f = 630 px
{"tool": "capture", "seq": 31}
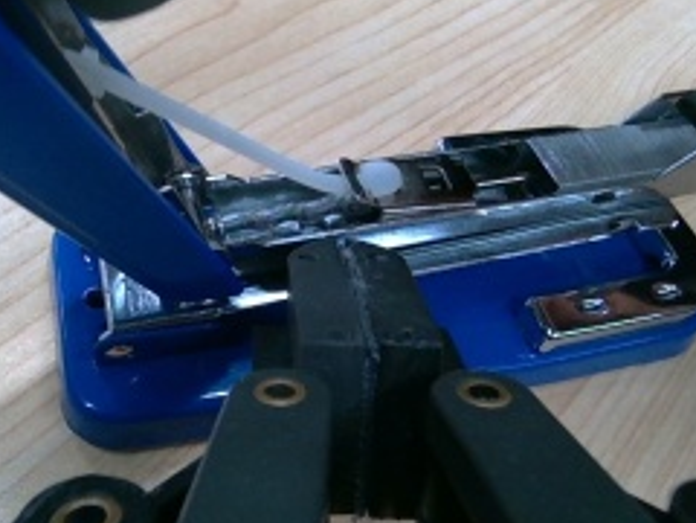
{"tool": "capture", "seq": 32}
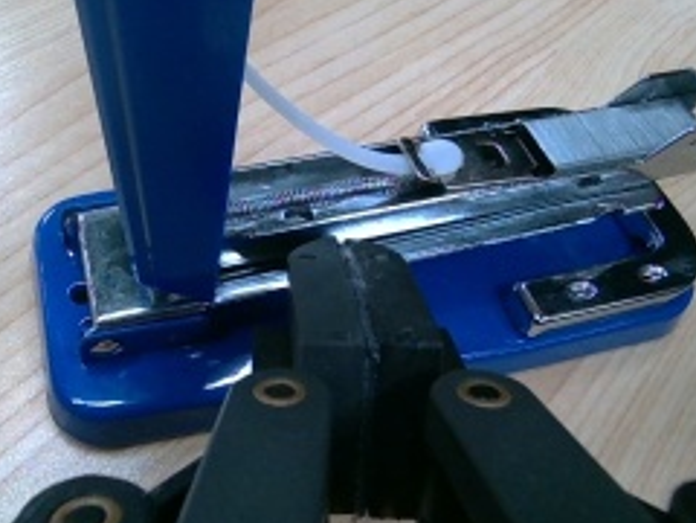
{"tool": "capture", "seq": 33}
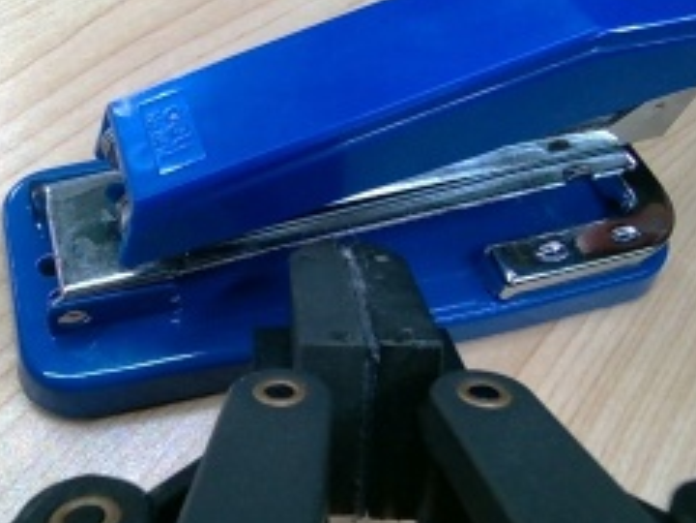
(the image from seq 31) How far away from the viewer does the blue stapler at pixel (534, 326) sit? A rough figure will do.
Approx. 12 centimeters.
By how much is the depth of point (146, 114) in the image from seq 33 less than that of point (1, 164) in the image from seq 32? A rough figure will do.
4 centimeters.
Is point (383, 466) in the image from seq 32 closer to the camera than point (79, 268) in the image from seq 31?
Yes.
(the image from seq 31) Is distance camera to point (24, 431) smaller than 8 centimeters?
No.
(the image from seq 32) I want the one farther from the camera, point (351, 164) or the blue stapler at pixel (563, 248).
The blue stapler at pixel (563, 248).
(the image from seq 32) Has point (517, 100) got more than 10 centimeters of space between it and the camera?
Yes.
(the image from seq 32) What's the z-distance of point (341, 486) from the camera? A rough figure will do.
Approx. 8 centimeters.
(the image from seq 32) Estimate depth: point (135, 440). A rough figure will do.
Approx. 10 centimeters.
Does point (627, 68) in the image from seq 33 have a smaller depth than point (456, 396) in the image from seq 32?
No.
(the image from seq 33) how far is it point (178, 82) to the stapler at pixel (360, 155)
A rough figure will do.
Approx. 3 centimeters.
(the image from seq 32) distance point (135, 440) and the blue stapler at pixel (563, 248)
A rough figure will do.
Approx. 9 centimeters.
